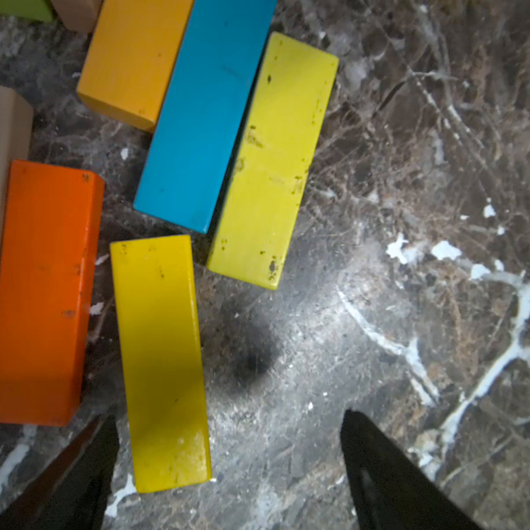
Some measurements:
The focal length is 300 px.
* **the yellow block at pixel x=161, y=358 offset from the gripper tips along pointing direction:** 23 mm
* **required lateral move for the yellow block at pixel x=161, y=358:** left
